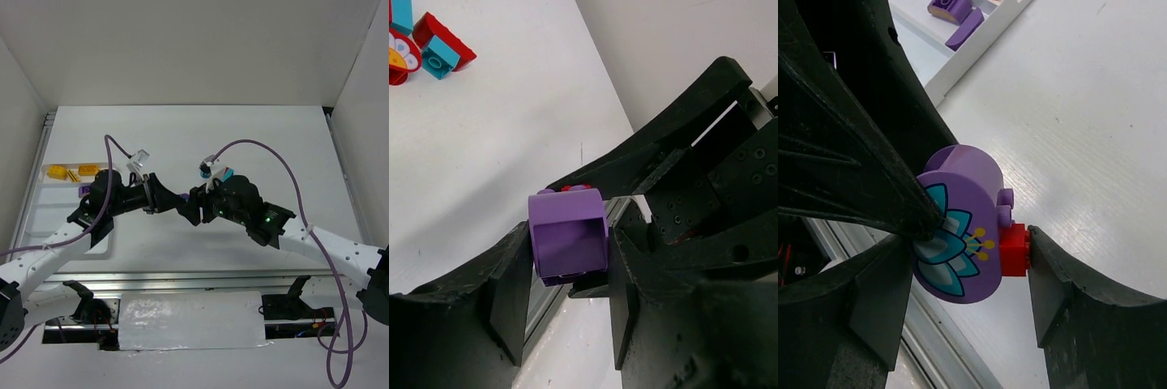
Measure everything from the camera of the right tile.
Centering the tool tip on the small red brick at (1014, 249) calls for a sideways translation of 1.8 centimetres right.
